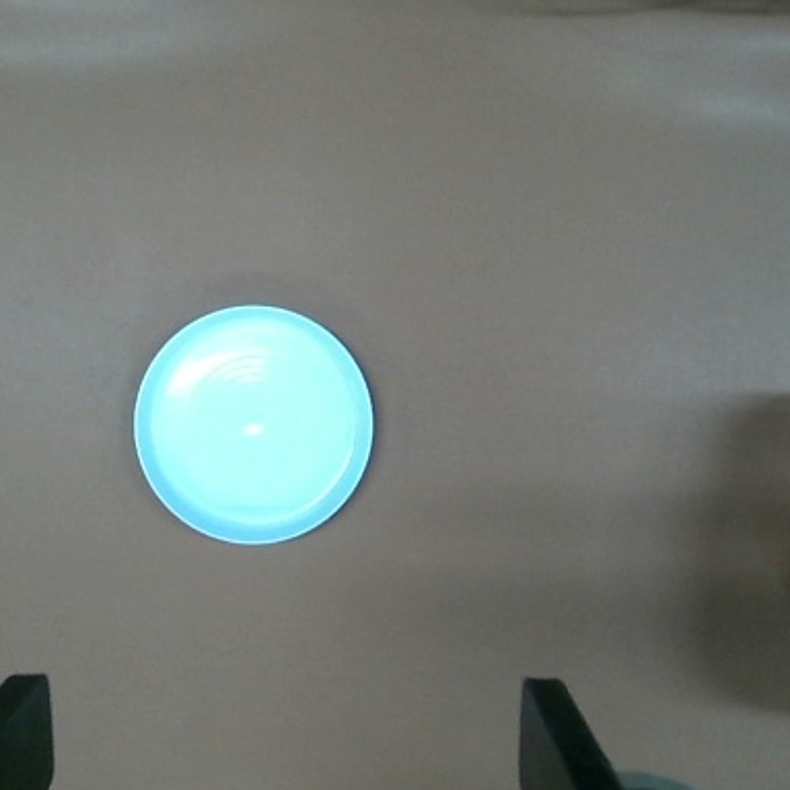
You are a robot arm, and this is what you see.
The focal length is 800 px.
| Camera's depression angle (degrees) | 85 |
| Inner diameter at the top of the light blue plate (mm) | 167 |
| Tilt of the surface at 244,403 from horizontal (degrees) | 1 |
